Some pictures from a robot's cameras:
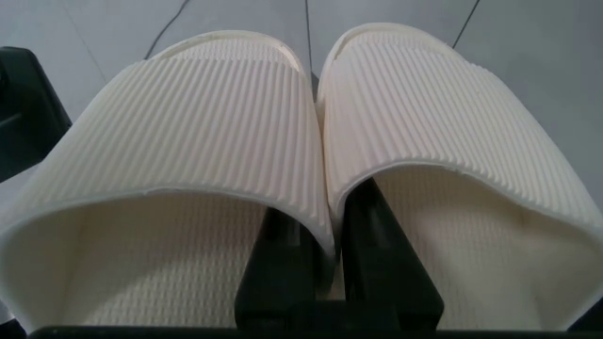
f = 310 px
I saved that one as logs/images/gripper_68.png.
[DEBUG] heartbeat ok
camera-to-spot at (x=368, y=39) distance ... 16.1 centimeters.
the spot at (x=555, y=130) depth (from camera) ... 27.7 centimeters.
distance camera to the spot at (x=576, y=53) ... 23.1 centimeters.
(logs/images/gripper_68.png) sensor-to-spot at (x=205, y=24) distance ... 94.7 centimeters.
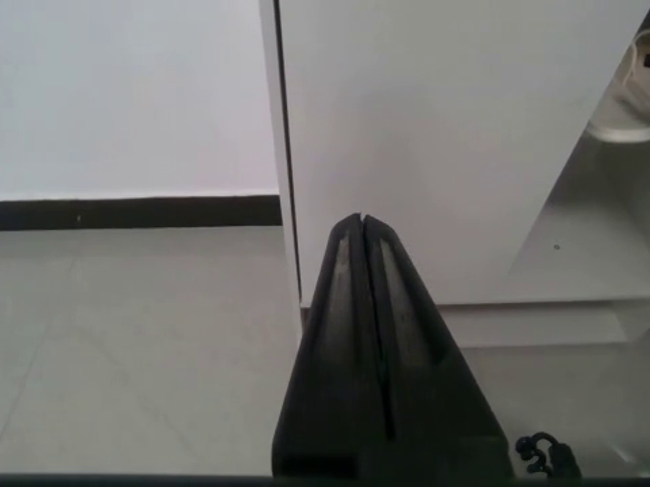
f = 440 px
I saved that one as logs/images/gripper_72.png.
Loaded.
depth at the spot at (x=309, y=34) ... 32.3 centimeters.
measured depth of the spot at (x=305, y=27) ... 32.0 centimeters.
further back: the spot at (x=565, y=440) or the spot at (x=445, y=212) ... The spot at (x=565, y=440).
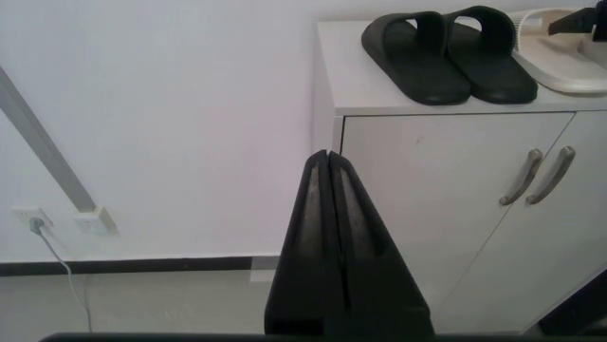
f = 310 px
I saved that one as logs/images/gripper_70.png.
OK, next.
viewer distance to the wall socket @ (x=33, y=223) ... 86.7 centimeters.
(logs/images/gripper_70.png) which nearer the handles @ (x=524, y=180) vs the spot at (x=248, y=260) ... The handles @ (x=524, y=180).
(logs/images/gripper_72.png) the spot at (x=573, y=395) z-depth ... 68.3 centimeters.
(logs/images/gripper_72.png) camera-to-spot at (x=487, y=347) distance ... 73.0 centimeters.
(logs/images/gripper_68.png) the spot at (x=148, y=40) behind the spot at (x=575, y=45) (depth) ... 73.3 centimeters.
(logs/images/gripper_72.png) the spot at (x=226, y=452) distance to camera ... 62.4 centimeters.
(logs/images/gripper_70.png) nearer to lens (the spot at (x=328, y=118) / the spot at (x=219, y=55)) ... The spot at (x=328, y=118).
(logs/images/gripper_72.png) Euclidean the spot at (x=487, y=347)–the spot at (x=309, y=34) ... 59.3 centimeters.
